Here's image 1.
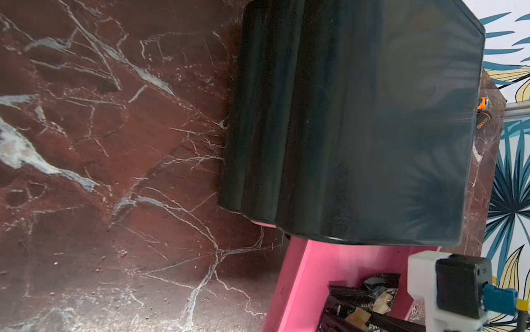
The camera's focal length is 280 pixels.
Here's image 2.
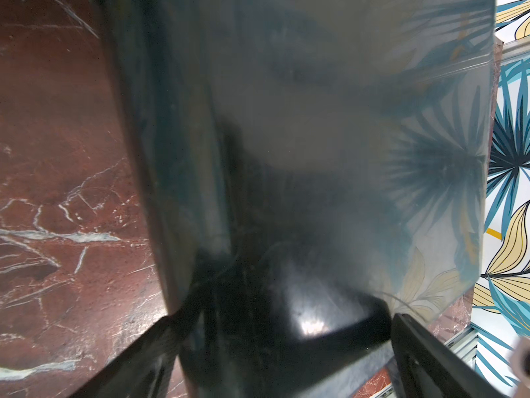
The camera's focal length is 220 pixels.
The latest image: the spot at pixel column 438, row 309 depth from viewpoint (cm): 12.2
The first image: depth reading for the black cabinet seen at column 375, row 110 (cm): 17.2
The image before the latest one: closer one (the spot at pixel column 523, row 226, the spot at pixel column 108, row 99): spot at pixel column 108, row 99
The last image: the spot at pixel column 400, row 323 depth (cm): 8.4
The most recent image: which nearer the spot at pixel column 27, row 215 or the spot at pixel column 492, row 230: spot at pixel column 27, row 215
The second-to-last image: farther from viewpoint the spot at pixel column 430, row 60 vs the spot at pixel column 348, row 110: spot at pixel column 430, row 60
